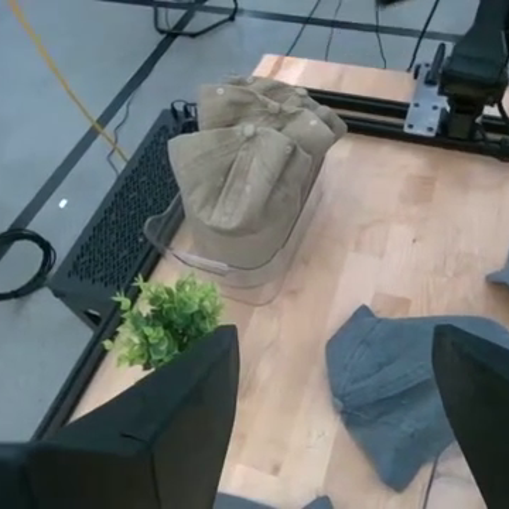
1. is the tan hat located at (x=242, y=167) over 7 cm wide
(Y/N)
Y
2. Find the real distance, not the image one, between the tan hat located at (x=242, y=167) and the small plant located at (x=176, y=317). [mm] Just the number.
198
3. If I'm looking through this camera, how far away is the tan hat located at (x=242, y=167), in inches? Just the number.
21.2
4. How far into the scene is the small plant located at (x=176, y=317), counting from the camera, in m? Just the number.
0.440
